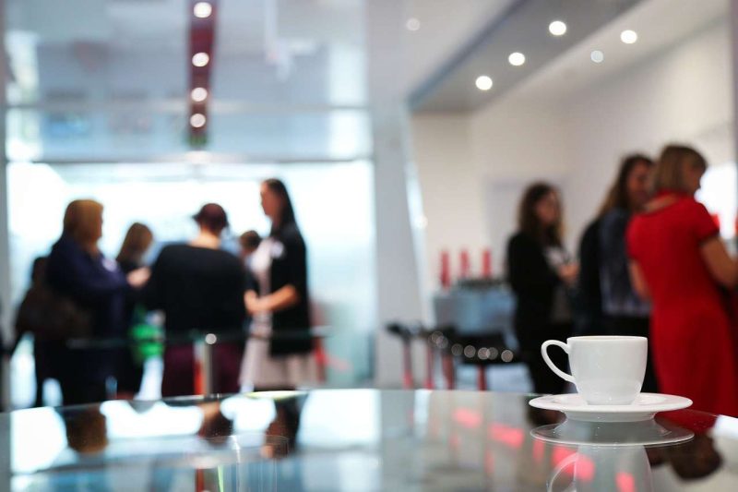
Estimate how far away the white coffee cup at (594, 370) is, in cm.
112.8
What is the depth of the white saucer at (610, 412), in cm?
112.8
